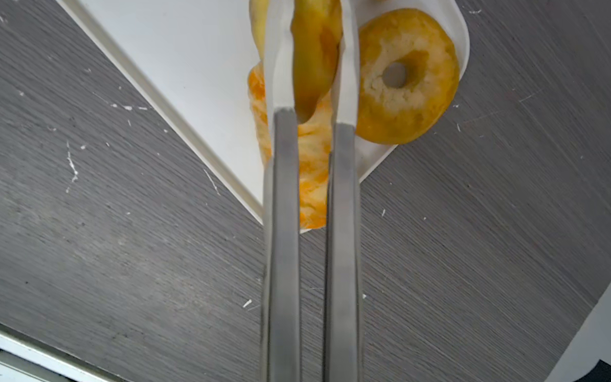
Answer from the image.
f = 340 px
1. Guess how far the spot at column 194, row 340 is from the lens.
0.272 meters.
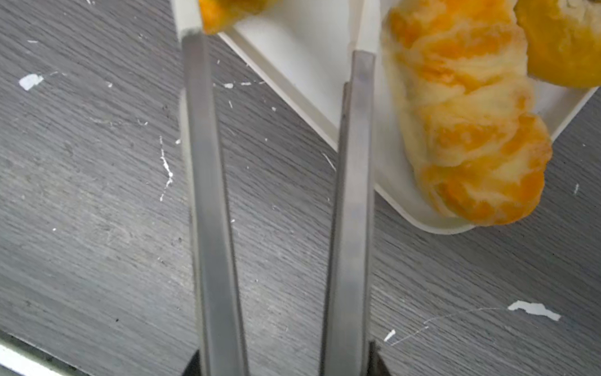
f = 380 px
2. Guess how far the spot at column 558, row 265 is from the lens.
0.239 meters.
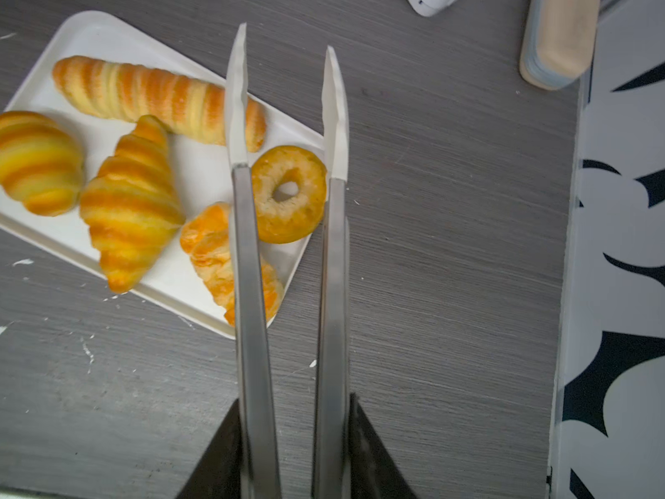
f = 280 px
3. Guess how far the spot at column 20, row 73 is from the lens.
0.241 meters.
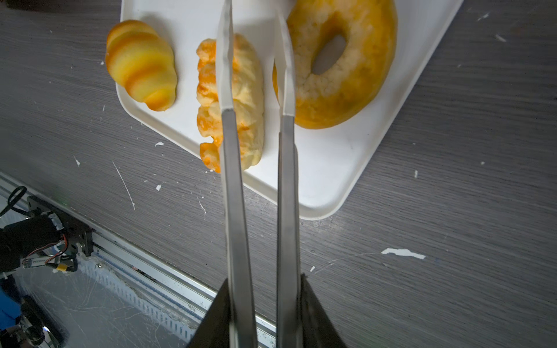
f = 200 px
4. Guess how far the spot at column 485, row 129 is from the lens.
0.145 meters.
